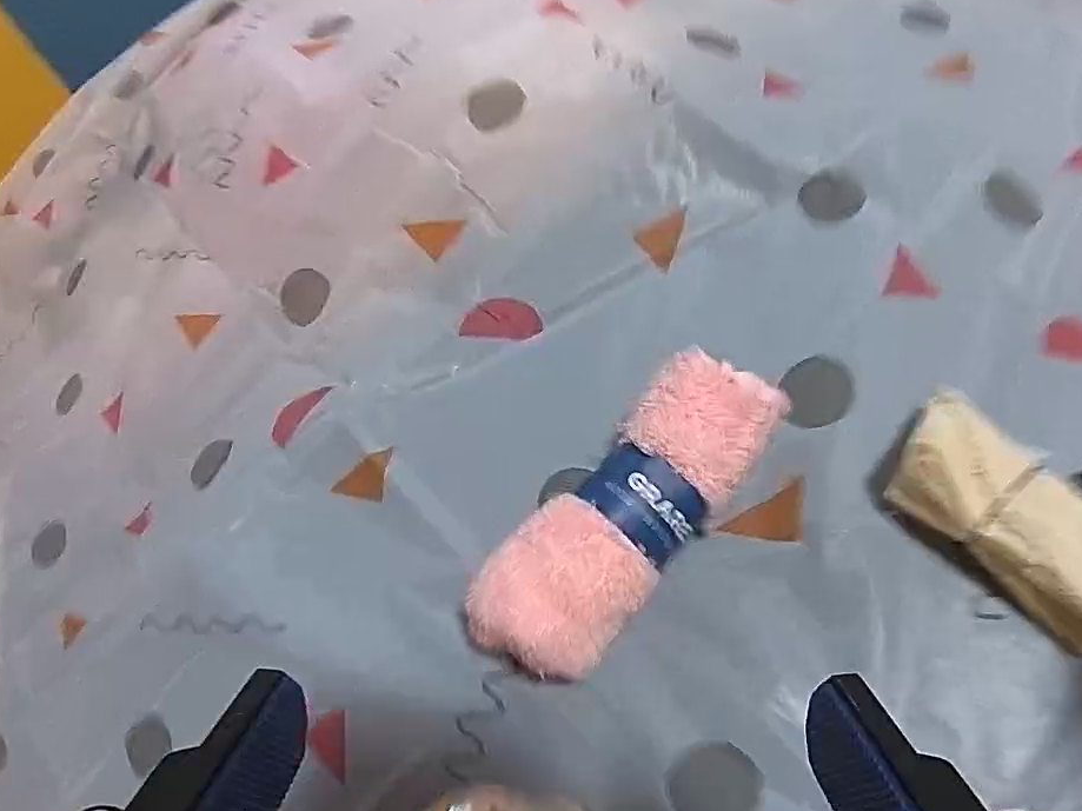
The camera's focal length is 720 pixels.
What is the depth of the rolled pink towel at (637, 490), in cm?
23.9
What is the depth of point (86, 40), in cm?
50.4
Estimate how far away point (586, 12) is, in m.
0.356
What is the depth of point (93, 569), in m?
0.343
